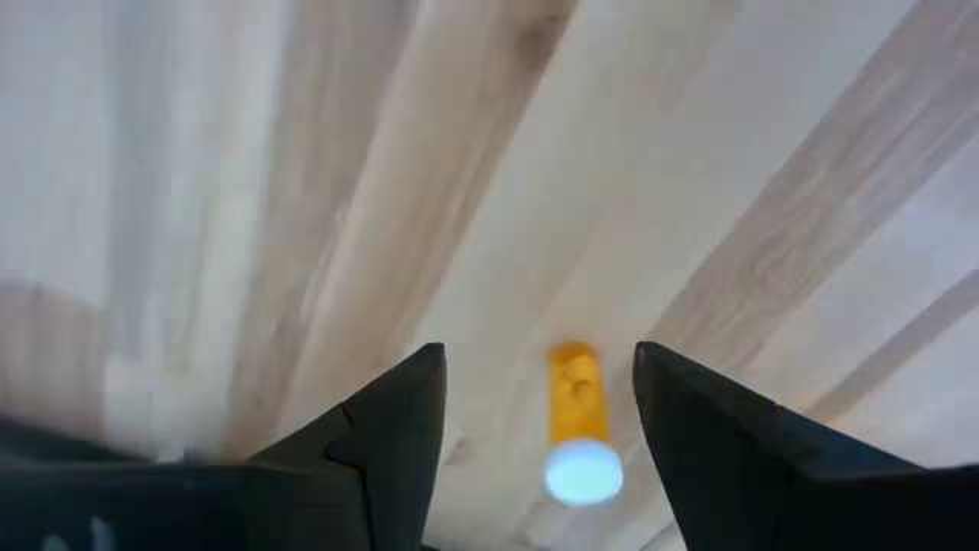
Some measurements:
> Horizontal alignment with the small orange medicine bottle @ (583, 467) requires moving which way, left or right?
My answer: right.
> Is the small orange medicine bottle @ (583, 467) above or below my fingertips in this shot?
In the shot, the small orange medicine bottle @ (583, 467) is below the fingertips.
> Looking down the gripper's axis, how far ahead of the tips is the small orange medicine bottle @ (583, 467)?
1.5 inches in the pointing direction.
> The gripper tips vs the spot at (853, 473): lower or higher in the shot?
In the shot, the gripper tips appear higher than the spot at (853, 473).
